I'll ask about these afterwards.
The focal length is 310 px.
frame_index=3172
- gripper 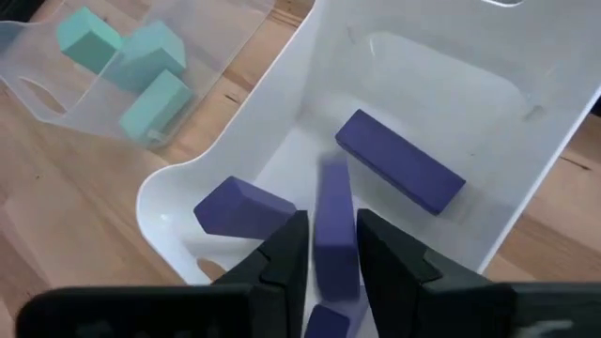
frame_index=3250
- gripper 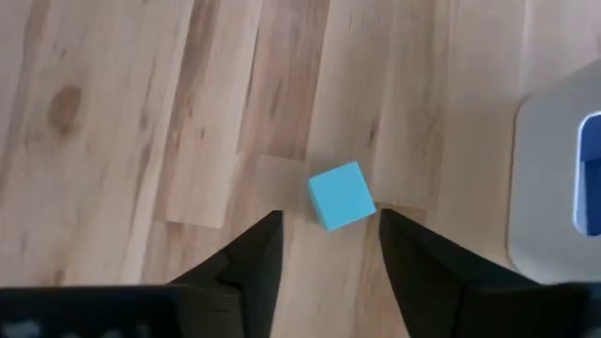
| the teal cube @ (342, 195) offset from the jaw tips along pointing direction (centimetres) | 5 |
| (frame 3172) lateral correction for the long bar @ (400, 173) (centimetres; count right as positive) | 4 |
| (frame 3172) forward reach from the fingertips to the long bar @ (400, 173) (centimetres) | 7 |
